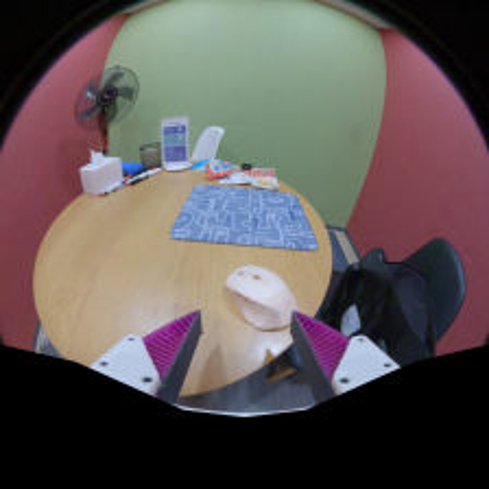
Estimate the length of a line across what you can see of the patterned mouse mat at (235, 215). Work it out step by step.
True size ≈ 30.0 cm
Edge pixels: (181, 211), (307, 222)
Apparent size = √((307 − 181)² + (222 − 211)²) = 126 px
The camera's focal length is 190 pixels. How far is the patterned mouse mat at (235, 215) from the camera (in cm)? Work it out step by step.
Distance from the camera = focal length × true size ÷ apparent size = 190 × 30.0 ÷ 126 = 45.2 cm
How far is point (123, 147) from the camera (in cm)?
120.8
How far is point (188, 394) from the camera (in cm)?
15.8
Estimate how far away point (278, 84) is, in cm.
95.5
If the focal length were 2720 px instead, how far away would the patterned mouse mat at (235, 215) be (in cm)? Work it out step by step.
Distance from the camera = focal length × true size ÷ apparent size = 2720 × 30.0 ÷ 126 = 647.6 cm
